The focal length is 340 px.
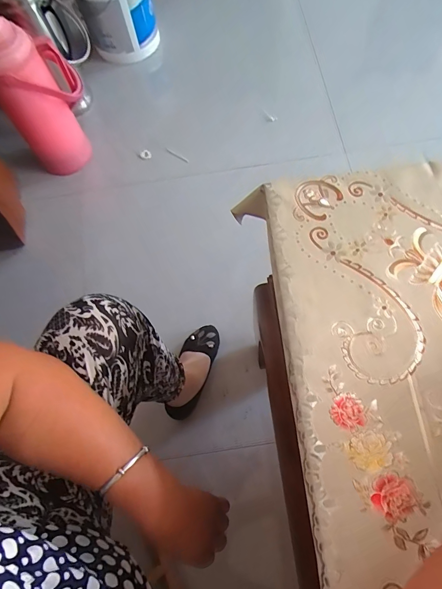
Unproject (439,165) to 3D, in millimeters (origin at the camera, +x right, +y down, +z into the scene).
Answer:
(234, -133, 378)

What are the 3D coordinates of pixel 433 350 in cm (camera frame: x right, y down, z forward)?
(19.0, 5.2, 29.1)

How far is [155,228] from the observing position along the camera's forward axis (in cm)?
107.5

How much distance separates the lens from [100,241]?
3.482ft

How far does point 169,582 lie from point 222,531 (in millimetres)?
389

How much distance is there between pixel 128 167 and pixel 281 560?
1368 mm

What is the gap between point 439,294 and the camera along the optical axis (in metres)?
0.314

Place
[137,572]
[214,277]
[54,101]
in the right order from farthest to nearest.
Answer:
[214,277]
[54,101]
[137,572]

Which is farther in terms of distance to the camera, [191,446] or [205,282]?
[205,282]

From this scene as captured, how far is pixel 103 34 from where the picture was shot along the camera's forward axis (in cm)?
123.3

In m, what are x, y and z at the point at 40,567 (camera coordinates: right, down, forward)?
(-0.144, 0.219, 0.250)

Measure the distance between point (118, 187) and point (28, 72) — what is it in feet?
1.008

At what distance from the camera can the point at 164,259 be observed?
111.1cm

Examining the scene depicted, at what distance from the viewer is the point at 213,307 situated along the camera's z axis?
1172 millimetres

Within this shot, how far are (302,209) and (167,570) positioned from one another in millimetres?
729

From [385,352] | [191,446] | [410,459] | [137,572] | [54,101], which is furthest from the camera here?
[54,101]

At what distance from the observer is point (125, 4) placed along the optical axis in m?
1.209

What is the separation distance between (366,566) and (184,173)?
103.5cm

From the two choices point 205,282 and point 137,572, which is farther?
point 205,282

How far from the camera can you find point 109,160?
112.3 cm

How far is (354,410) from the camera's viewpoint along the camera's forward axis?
27.6 cm

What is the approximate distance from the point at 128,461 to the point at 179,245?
83.3 centimetres
